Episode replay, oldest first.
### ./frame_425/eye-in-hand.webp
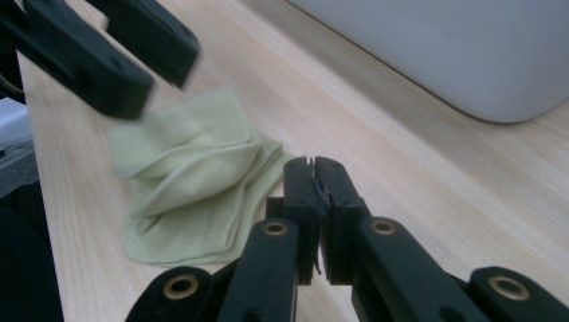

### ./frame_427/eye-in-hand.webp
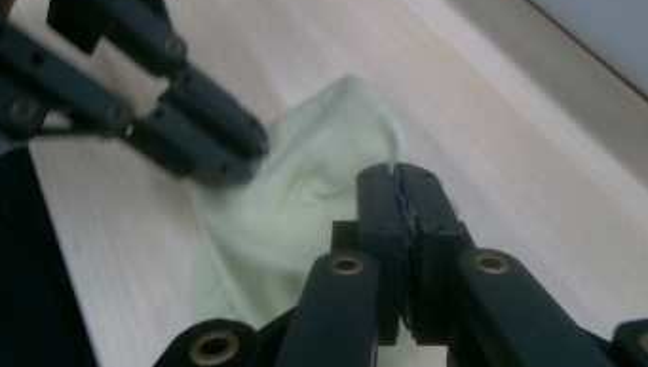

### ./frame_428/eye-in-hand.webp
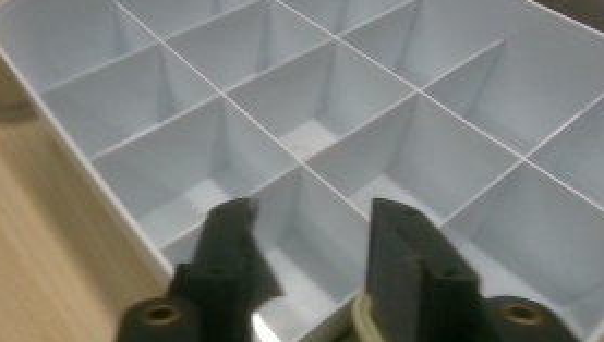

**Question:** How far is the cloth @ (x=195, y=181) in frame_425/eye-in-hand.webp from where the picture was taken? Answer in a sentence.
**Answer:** The distance between the lens and the cloth @ (x=195, y=181) in frame_425/eye-in-hand.webp is 0.147 m.

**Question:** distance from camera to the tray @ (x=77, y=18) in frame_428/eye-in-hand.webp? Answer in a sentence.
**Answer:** Relative to the camera, the tray @ (x=77, y=18) in frame_428/eye-in-hand.webp sits at a depth of 0.285 m.

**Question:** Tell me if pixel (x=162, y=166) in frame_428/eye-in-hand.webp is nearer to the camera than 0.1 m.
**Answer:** No.

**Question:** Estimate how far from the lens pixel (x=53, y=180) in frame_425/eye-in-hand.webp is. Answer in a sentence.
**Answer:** Pixel (x=53, y=180) in frame_425/eye-in-hand.webp appears at a camera distance of 0.193 m.

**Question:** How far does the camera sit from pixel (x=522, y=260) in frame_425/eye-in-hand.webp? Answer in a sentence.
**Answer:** The distance between the lens and pixel (x=522, y=260) in frame_425/eye-in-hand.webp is 0.128 m.

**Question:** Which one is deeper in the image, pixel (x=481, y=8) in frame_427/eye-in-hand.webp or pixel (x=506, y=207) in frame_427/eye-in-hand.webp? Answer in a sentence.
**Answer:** When pixel (x=506, y=207) in frame_427/eye-in-hand.webp and pixel (x=481, y=8) in frame_427/eye-in-hand.webp are compared by camera distance, the farther is pixel (x=481, y=8) in frame_427/eye-in-hand.webp.

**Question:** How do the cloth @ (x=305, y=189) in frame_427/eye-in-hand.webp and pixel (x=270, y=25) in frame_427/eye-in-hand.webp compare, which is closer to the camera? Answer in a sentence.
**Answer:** From the camera's viewpoint, the closer of the cloth @ (x=305, y=189) in frame_427/eye-in-hand.webp and pixel (x=270, y=25) in frame_427/eye-in-hand.webp is the cloth @ (x=305, y=189) in frame_427/eye-in-hand.webp.

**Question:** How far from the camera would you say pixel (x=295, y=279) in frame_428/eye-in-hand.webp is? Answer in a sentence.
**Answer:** Pixel (x=295, y=279) in frame_428/eye-in-hand.webp lies at roughly 0.235 m from the camera.

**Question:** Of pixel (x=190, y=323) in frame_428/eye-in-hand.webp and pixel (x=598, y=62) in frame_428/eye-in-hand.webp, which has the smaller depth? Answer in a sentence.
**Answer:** Comparing pixel (x=190, y=323) in frame_428/eye-in-hand.webp and pixel (x=598, y=62) in frame_428/eye-in-hand.webp, the smaller distance from the camera belongs to pixel (x=190, y=323) in frame_428/eye-in-hand.webp.

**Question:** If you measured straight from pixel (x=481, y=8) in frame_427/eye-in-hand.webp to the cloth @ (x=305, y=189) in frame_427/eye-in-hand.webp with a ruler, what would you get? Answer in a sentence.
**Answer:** The distance separating pixel (x=481, y=8) in frame_427/eye-in-hand.webp and the cloth @ (x=305, y=189) in frame_427/eye-in-hand.webp is roughly 0.129 m.

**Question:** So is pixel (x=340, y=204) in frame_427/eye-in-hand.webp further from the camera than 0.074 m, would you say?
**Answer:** Yes.

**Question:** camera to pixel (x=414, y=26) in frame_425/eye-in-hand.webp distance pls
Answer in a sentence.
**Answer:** From the lens, pixel (x=414, y=26) in frame_425/eye-in-hand.webp is about 0.161 m away.

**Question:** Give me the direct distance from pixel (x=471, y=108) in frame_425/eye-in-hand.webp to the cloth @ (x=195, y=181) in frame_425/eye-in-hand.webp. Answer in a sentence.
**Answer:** The distance from pixel (x=471, y=108) in frame_425/eye-in-hand.webp to the cloth @ (x=195, y=181) in frame_425/eye-in-hand.webp is 0.158 m.

